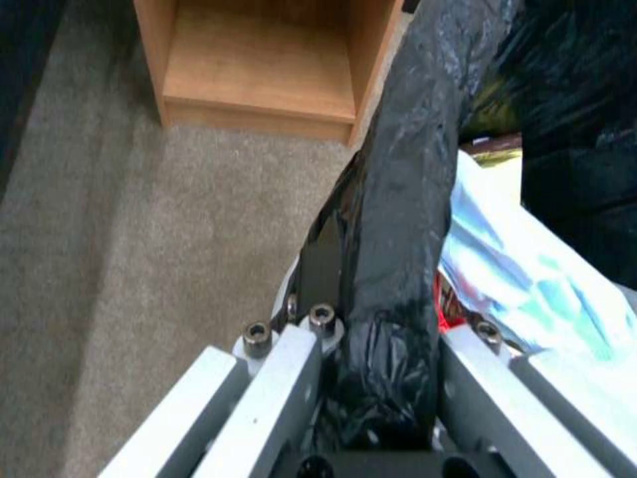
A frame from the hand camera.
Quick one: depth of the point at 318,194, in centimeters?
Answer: ~65.8 cm.
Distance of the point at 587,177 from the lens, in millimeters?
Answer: ~206 mm.
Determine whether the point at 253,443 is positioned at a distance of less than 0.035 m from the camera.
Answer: No.
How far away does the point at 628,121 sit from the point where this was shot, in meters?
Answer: ~0.179 m.
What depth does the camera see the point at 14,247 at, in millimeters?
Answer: ~505 mm.
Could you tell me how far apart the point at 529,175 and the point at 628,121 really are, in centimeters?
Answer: ~5.3 cm.
